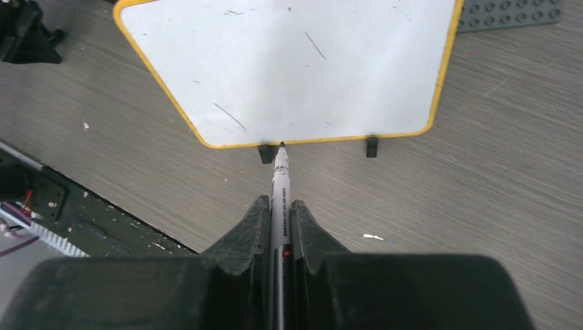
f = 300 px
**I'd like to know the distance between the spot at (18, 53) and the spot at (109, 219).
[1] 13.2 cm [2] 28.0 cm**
[2]

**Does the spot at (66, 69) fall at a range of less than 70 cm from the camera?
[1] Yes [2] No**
[1]

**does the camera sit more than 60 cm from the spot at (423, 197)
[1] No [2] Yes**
[1]

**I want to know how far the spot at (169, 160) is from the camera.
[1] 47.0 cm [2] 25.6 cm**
[1]

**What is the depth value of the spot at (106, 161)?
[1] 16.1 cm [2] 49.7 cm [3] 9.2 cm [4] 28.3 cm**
[2]

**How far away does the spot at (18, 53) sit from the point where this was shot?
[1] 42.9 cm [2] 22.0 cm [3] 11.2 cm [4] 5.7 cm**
[1]

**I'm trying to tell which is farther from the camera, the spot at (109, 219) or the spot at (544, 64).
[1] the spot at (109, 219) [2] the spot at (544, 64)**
[1]

